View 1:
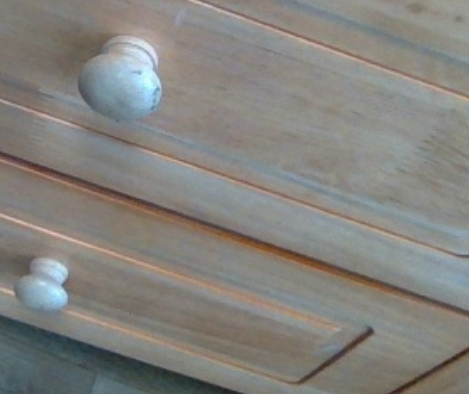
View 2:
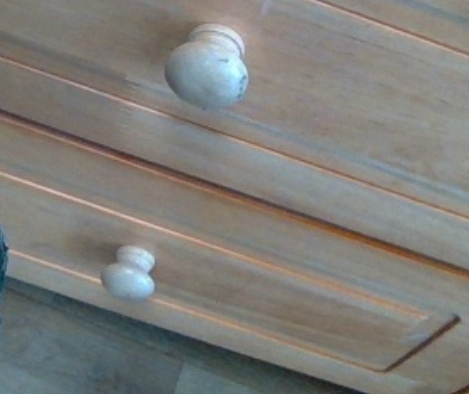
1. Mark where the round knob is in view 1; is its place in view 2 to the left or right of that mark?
right
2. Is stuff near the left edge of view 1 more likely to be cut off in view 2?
no
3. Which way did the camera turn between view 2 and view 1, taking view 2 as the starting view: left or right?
right
